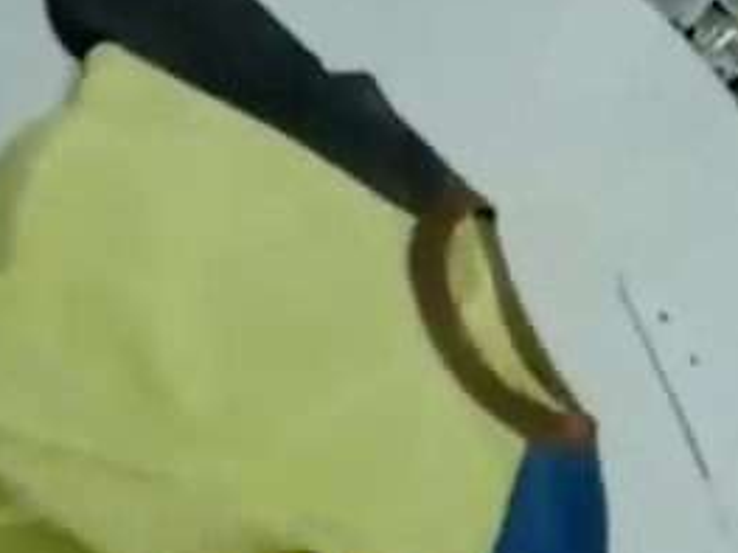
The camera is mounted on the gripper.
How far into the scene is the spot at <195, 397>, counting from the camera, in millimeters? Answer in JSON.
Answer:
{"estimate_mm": 190}
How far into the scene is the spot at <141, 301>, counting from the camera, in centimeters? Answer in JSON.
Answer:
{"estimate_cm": 19.9}
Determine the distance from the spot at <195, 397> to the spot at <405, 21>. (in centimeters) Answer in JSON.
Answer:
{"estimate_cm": 33.5}
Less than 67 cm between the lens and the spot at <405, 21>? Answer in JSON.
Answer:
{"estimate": true}
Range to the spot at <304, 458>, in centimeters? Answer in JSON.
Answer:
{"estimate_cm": 19.4}
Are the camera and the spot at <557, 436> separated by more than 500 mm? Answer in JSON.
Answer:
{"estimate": false}
